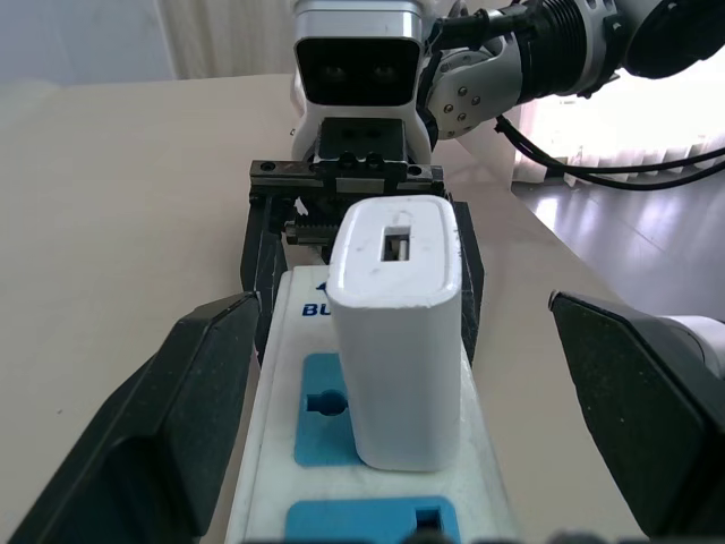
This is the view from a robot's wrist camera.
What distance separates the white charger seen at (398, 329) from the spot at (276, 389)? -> 0.047 metres or so.
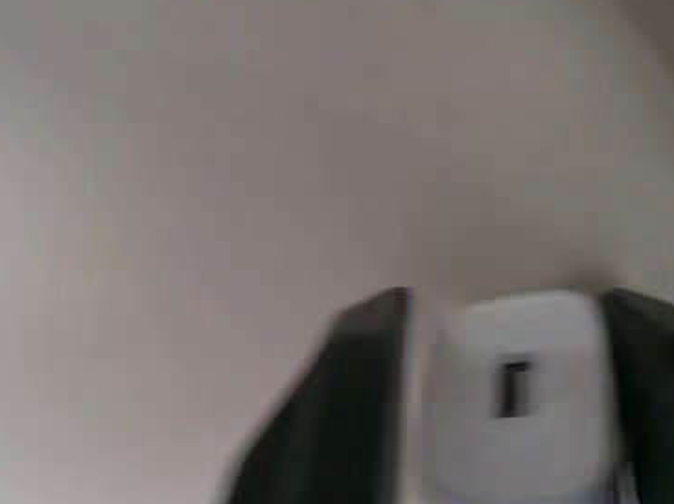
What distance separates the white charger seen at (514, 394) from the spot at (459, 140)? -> 0.032 metres or so.
